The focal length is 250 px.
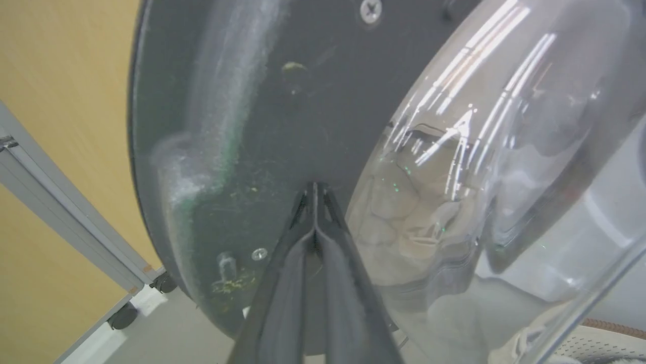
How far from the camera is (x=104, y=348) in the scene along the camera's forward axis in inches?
23.25

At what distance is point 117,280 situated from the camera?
60.1cm

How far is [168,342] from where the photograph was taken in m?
0.59

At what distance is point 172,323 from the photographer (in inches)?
24.58

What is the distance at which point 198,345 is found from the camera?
0.57 m

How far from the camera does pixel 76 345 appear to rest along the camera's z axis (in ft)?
1.86

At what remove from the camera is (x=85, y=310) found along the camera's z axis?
56.1 centimetres
